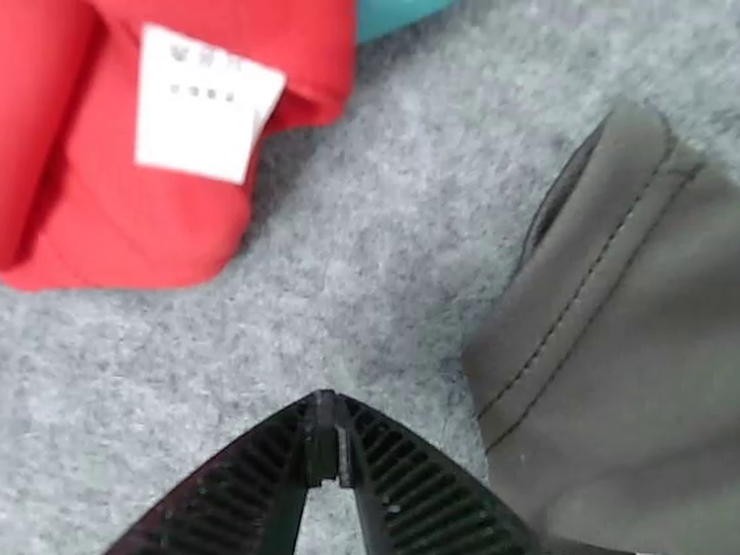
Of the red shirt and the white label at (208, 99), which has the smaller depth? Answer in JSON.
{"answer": "white label"}

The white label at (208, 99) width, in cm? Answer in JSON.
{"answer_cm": 1.6}

